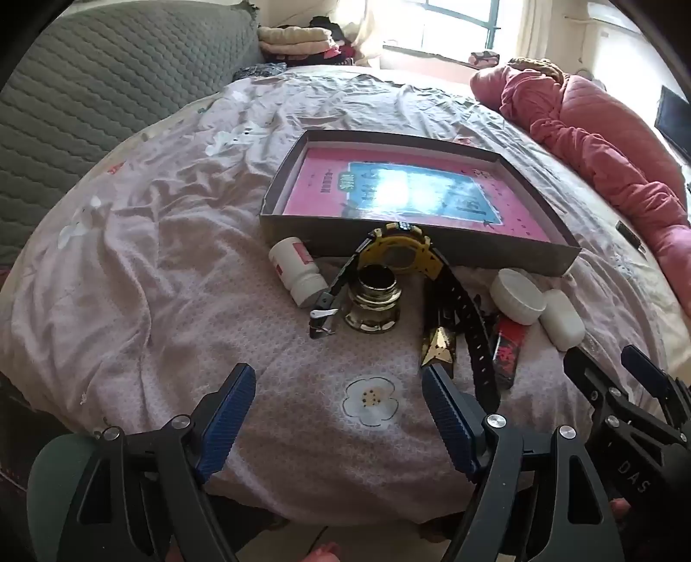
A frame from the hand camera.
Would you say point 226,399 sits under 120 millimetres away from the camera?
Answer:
yep
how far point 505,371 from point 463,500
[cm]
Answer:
roughly 8.7 centimetres
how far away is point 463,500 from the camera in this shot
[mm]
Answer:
It's 114 millimetres away.
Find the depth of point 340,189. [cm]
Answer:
Close to 26.9 centimetres.
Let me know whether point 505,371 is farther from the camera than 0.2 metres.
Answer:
nope
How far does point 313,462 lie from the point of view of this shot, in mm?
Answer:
Looks like 126 millimetres.
